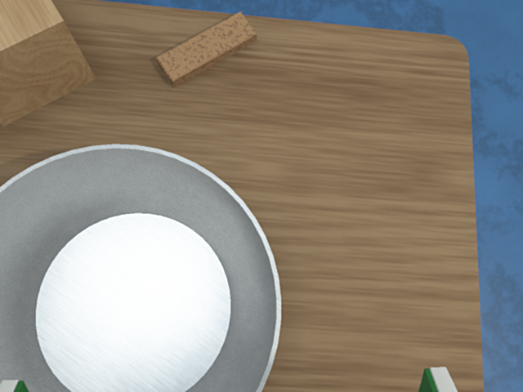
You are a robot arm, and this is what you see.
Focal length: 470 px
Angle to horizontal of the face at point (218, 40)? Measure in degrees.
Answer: 0°
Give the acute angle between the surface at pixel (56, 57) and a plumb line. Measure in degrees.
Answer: 0°
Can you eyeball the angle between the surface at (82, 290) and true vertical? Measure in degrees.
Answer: 90°
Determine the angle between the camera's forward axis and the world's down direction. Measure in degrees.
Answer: 14°
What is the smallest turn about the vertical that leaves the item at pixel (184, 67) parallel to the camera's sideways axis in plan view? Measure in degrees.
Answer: 34°
